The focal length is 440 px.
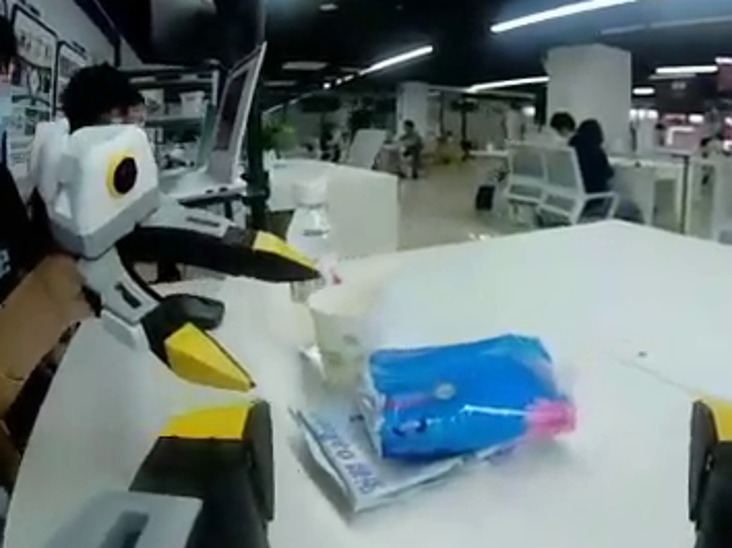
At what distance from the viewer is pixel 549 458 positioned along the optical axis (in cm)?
27.8

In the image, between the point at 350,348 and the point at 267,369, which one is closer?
the point at 350,348

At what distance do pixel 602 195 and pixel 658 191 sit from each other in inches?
46.21

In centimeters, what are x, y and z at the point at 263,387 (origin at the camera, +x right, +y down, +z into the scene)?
(-10.0, 10.8, 40.2)

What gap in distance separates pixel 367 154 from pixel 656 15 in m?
4.034

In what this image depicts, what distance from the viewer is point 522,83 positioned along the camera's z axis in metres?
4.648

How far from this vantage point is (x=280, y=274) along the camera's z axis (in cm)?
27.2

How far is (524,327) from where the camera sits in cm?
48.5

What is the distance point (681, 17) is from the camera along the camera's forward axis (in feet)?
11.457

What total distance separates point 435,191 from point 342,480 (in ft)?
14.989

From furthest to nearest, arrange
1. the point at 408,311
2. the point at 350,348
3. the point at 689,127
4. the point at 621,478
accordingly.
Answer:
the point at 689,127 → the point at 408,311 → the point at 350,348 → the point at 621,478

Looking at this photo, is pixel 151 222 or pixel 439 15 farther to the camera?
pixel 439 15

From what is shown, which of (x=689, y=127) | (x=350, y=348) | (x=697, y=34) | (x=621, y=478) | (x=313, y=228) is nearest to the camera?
(x=621, y=478)

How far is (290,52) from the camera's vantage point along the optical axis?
5174mm

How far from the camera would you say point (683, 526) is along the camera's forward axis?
18.4 cm

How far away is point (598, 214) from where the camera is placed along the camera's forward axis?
2.634m

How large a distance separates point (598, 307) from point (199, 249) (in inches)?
18.95

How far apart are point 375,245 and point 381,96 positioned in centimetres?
357.9

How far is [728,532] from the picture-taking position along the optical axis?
1.74 inches

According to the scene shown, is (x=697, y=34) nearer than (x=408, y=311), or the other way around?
(x=408, y=311)

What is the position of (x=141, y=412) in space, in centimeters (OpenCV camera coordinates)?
(-21.2, 13.0, 35.2)

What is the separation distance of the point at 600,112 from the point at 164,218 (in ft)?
17.190

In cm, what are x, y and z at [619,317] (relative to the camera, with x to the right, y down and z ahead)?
(30.9, 6.3, 47.8)
